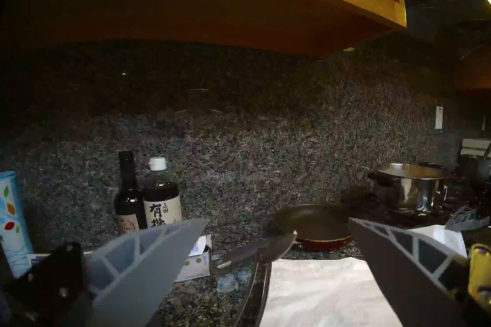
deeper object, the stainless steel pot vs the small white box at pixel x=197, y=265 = The stainless steel pot.
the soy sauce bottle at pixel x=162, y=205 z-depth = 0.385 m.
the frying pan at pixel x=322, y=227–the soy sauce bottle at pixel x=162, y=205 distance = 0.367 m.
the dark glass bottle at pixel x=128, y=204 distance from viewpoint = 0.391 m.
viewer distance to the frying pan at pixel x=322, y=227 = 0.530 m.
